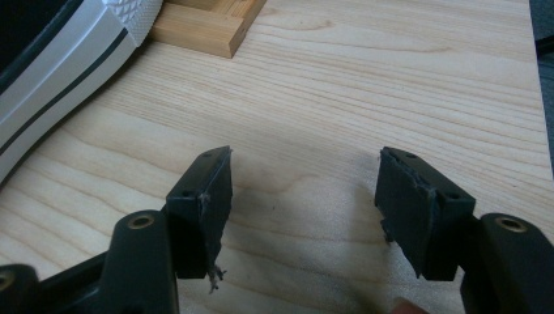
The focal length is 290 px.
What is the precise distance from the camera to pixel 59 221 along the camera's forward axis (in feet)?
0.34

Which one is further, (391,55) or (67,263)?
(391,55)

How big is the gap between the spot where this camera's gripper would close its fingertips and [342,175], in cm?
1.8

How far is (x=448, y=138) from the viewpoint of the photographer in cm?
12.2

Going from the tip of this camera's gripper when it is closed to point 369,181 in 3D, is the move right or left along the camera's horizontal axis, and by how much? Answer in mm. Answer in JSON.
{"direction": "right", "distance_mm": 28}

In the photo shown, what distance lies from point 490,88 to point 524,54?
3.6 cm

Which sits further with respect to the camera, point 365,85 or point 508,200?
point 365,85

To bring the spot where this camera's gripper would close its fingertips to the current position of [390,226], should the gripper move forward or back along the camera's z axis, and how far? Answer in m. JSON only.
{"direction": "back", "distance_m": 0.028}

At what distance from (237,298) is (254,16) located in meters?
0.14

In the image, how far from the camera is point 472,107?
13.1 centimetres

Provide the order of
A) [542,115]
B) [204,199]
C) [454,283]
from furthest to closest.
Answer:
[542,115] > [454,283] > [204,199]

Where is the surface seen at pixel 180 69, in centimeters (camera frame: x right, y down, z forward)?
(-4.9, -4.4, 14.4)

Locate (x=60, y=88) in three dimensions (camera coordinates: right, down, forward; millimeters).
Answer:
(-86, -27, 112)

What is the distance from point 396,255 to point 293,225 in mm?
37

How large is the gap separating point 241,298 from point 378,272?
4.6 cm

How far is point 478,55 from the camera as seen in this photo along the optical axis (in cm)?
14.8

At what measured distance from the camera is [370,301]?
9.1cm

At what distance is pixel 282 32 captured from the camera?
0.16 metres

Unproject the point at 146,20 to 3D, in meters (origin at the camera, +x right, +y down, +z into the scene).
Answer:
(-0.063, -0.067, 0.138)

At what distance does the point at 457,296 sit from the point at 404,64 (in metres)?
0.11

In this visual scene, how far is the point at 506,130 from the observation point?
12.4 cm

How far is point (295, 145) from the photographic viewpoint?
0.12m

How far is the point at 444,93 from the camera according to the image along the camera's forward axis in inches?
5.32

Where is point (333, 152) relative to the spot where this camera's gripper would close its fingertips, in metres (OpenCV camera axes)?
(0.015, -0.008, 0.007)

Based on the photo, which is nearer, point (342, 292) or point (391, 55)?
point (342, 292)

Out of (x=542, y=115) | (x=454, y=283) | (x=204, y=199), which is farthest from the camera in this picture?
(x=542, y=115)
